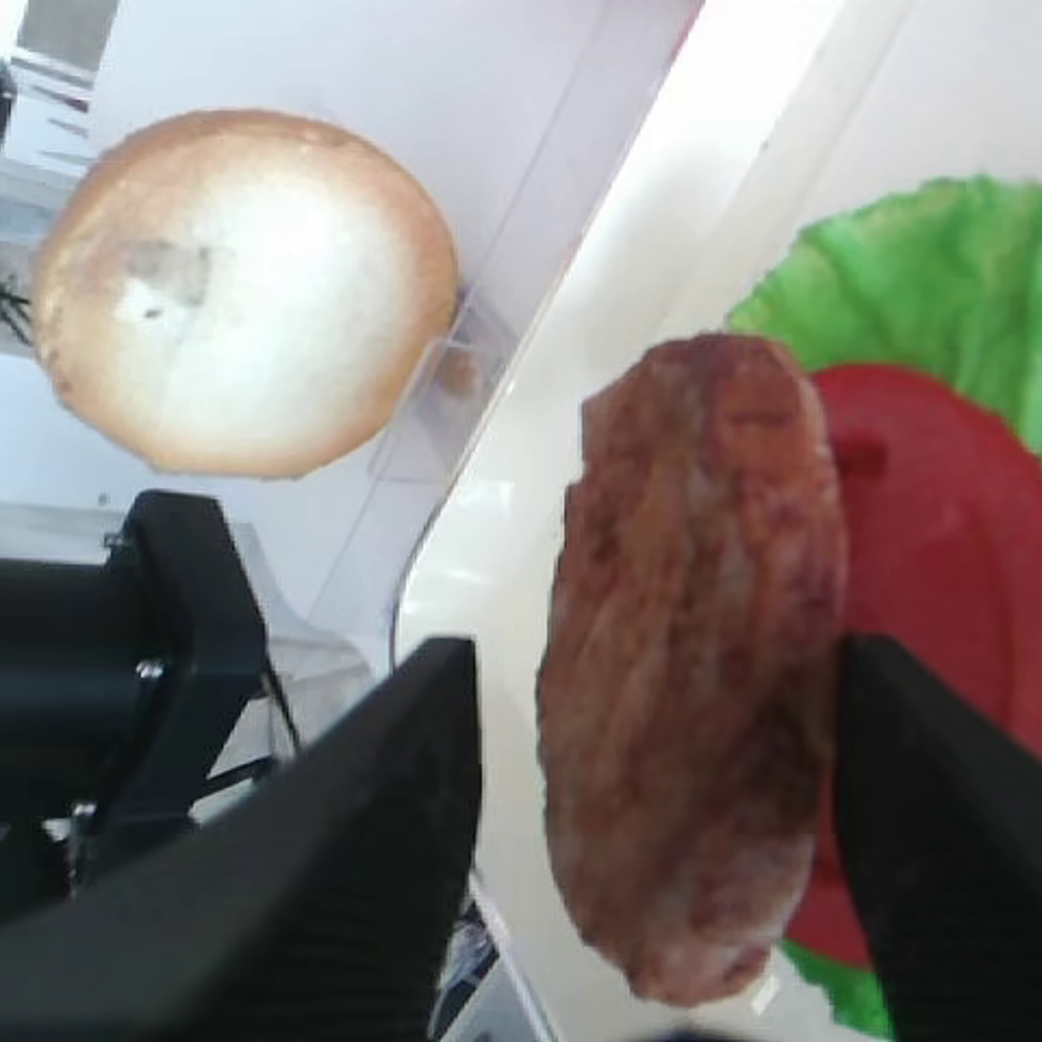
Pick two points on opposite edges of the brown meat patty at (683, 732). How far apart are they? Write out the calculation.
Physical size ≈ 7.8 cm
Edges: (661, 998), (716, 334)
Size in pixels = √((716 - 661)² + (998 - 334)²) = 666 px
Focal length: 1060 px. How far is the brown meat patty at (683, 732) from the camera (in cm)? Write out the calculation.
Depth = focal length × physical size / size in pixels = 1060 × 7.8 / 666 = 12.4 cm
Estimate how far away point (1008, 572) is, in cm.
13.7
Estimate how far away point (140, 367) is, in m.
0.245
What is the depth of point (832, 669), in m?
0.121
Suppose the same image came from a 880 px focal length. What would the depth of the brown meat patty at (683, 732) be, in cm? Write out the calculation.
Depth = focal length × physical size / size in pixels = 880 × 7.8 / 666 = 10.3 cm
